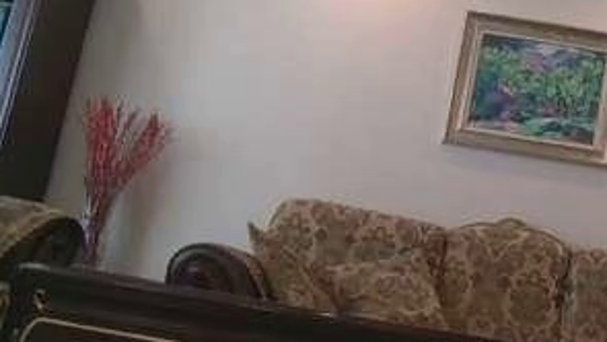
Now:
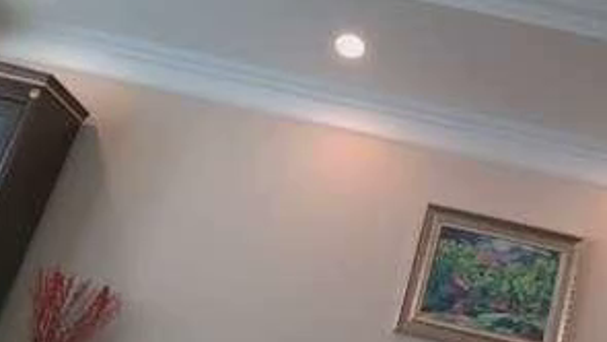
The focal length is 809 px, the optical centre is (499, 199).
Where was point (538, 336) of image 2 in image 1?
[587, 138]
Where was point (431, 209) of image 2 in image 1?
[471, 16]
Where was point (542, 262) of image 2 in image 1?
[588, 64]
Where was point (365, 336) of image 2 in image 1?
[413, 149]
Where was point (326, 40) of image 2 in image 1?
out of view
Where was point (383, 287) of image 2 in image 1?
[429, 99]
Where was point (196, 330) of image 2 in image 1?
[247, 152]
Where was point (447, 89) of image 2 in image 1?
out of view
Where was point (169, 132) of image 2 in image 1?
out of view
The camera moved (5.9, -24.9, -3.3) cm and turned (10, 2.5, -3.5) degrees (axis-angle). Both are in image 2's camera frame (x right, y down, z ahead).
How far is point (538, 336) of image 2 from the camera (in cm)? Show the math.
In image 1: (587, 138)
Lens distortion: small
Without the rotation = (587, 138) rotated by (-10, -2.5, 3.5) degrees = (551, 284)
Disparity in y = 284 - 336 = -52 px
Pixels from centre = 284 - 199 = 85 px
Depth = (focal length × move down - pixels from centre × move ahead) / disparity = (809 × (-24.9) - 85 × (-3.3)) / (-52) = (-20144.1 - (-280.5)) / (-52) = -19863.6 / (-52) = 382.0 cm
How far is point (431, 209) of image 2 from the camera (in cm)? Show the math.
In image 1: (471, 16)
Lens distortion: small
Without the rotation = (471, 16) rotated by (-10, -2.5, 3.5) degrees = (443, 158)
Disparity in y = 158 - 209 = -51 px
Pixels from centre = 158 - 199 = -41 px
Depth = (focal length × move down - pixels from centre × move ahead) / disparity = (809 × (-24.9) - (-41) × (-3.3)) / (-51) = (-20144.1 - 135.3) / (-51) = -20279.4 / (-51) = 397.6 cm
